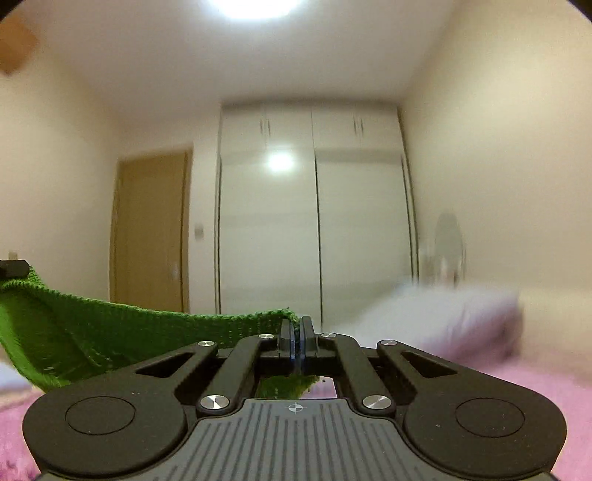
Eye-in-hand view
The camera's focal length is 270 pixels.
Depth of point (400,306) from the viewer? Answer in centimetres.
That's 119.4 centimetres.
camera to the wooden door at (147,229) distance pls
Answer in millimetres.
Estimated at 2061 millimetres.
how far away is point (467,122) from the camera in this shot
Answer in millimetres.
The camera is 1246 millimetres from point (467,122).
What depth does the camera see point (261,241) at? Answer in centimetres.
Depth: 202.8 centimetres.
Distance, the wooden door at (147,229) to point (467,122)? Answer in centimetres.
approx 244.8 centimetres
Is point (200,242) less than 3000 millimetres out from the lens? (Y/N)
Y
